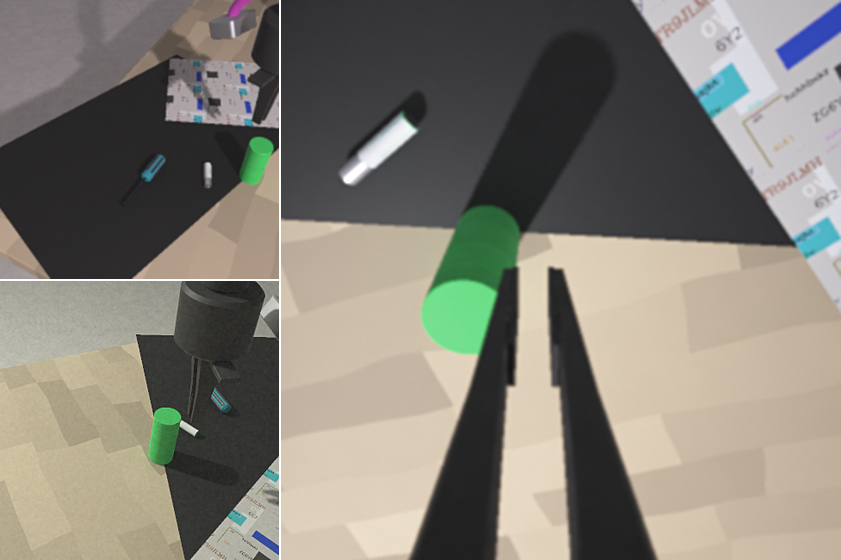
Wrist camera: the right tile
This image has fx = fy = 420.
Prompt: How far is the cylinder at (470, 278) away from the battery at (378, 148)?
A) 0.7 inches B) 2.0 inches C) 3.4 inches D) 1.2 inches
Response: C

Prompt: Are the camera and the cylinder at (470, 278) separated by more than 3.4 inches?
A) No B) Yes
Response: B

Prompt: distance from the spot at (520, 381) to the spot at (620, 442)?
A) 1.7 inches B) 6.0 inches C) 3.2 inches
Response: C

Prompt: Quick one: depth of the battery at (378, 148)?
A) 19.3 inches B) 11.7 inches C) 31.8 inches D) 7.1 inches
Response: D

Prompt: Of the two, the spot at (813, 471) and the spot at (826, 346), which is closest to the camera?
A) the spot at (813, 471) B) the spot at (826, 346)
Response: B

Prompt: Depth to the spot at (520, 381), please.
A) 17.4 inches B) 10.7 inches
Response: B

